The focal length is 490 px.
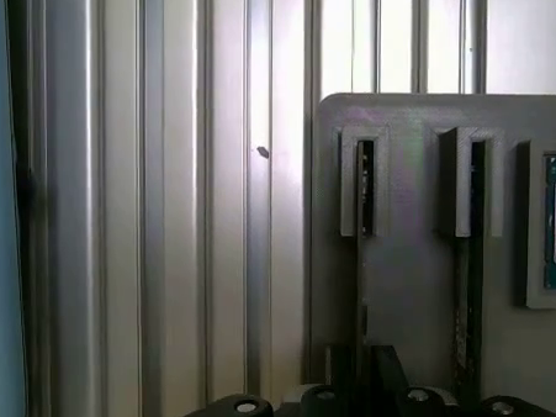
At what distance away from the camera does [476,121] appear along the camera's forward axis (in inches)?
6.62

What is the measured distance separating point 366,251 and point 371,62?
7.1 cm

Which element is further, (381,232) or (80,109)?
(80,109)

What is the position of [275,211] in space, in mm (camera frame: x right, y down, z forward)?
(-1, 1, 184)

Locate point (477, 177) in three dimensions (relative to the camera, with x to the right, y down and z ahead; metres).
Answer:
(0.063, -0.010, 0.149)

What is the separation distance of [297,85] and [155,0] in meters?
0.064

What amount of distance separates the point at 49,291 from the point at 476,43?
18.8 cm

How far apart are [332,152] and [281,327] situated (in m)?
0.069

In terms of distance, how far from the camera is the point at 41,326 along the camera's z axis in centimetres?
19.3

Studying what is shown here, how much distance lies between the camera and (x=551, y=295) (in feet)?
0.516

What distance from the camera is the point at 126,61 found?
189 millimetres

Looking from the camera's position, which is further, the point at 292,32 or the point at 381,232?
the point at 292,32

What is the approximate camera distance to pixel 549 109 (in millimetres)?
166

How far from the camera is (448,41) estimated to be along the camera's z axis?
17.7 cm

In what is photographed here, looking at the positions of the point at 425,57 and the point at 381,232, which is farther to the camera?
the point at 425,57

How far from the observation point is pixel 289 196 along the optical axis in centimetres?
18.4

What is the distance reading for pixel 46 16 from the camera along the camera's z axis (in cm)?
19.2

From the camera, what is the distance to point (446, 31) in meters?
0.177

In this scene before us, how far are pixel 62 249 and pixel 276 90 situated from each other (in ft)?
0.332

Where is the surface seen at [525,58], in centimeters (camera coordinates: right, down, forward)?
(9.3, -5.6, 17.4)
